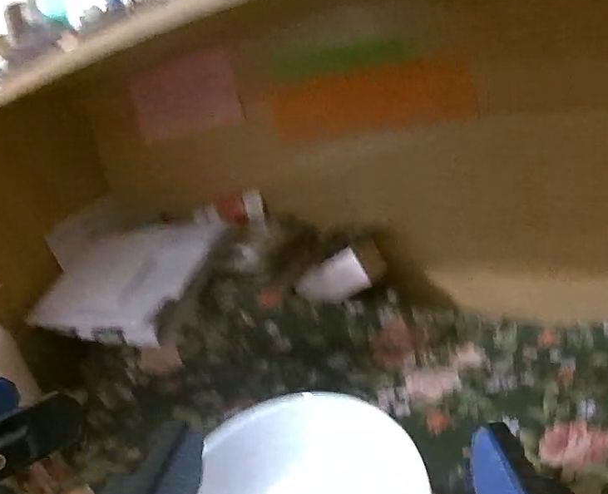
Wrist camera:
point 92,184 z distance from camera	62.9 cm
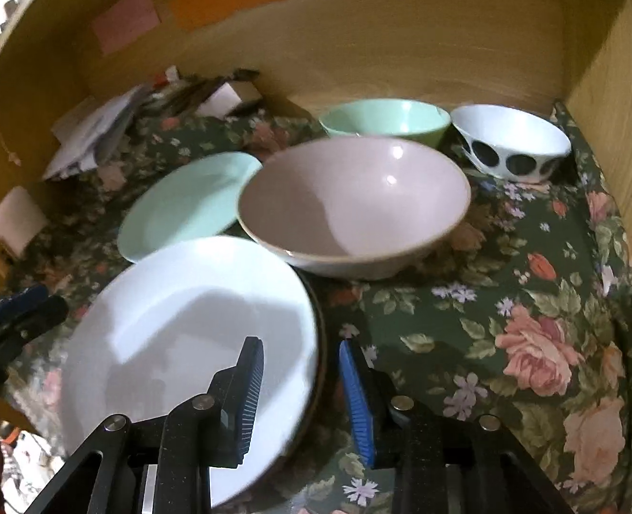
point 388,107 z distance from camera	34.2 cm
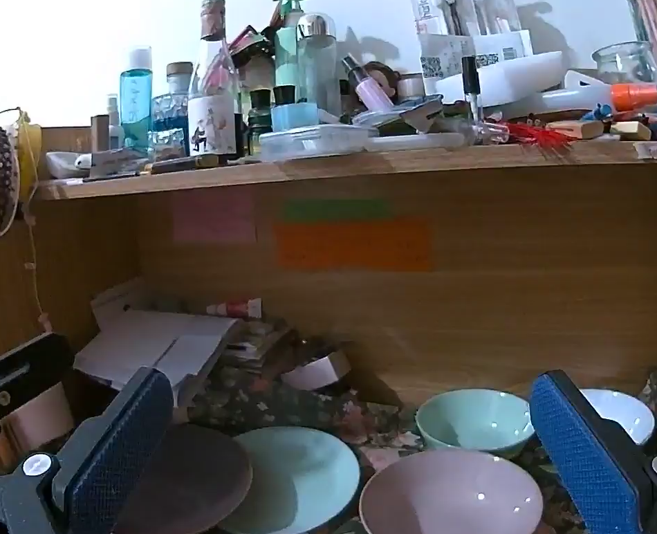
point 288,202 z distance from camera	56.3 cm
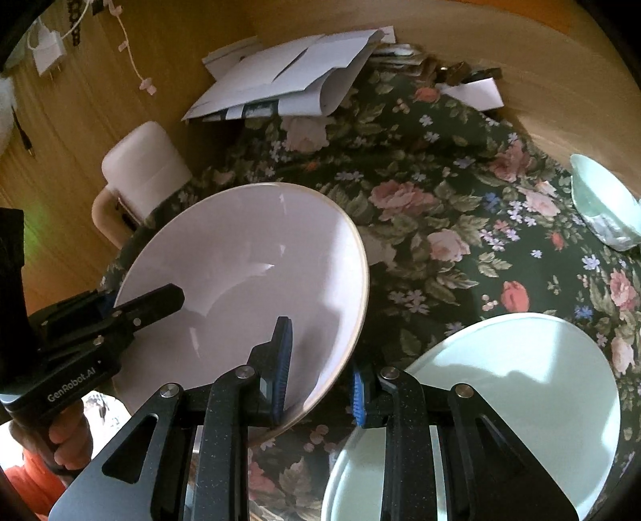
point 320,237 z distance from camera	13.5 cm
